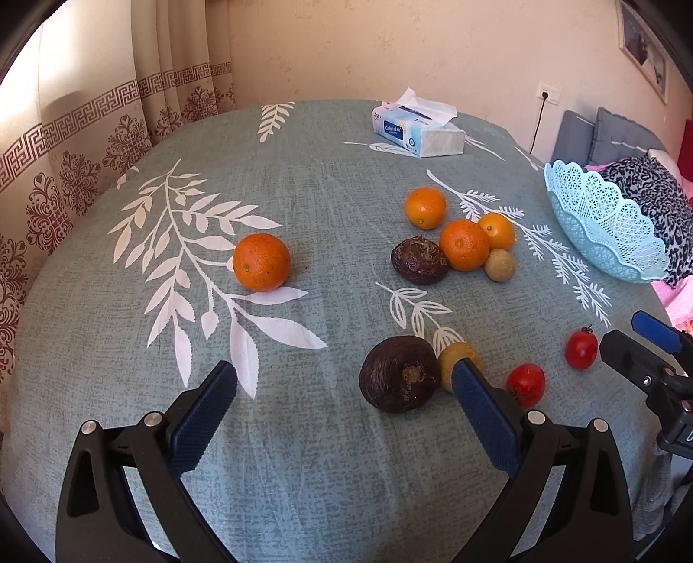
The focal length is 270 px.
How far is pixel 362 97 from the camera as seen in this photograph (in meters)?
0.92

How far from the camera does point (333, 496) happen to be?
9.6cm

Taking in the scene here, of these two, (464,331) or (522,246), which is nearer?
(464,331)

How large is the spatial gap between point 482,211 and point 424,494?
0.26 m

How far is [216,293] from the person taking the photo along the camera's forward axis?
175 millimetres

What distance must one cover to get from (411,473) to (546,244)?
0.26m

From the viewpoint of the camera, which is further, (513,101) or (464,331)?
(513,101)

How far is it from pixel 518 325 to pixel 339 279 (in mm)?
136

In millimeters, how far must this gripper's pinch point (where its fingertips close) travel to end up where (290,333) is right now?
43

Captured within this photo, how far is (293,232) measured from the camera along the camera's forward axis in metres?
0.22

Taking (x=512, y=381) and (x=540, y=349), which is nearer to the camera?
(x=512, y=381)

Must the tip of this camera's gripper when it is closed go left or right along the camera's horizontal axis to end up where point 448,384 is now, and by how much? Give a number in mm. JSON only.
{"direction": "right", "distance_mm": 55}

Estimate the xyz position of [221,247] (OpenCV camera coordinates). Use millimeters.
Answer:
(-102, -33, 207)

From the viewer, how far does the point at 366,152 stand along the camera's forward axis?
12.66 inches

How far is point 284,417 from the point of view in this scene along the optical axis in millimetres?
124

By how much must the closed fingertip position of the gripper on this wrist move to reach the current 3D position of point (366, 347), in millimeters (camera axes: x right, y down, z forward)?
(14, 1, 23)

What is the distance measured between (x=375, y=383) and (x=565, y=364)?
14.9cm

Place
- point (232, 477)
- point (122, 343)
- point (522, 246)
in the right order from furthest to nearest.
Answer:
point (522, 246) → point (122, 343) → point (232, 477)

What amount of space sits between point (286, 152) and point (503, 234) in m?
0.28

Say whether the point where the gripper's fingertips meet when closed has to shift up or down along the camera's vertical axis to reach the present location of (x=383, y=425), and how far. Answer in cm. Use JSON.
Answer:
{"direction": "down", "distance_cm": 3.6}

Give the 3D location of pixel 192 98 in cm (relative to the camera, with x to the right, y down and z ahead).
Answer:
(-43.4, -54.1, 53.6)

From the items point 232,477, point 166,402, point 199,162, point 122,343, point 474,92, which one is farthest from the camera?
point 474,92

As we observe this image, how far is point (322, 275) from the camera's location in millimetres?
189

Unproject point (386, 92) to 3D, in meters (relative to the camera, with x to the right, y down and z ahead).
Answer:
(0.180, -0.815, 0.901)

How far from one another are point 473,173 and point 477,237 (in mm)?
190

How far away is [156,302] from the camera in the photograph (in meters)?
0.17

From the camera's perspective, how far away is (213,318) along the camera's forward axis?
16.2 centimetres
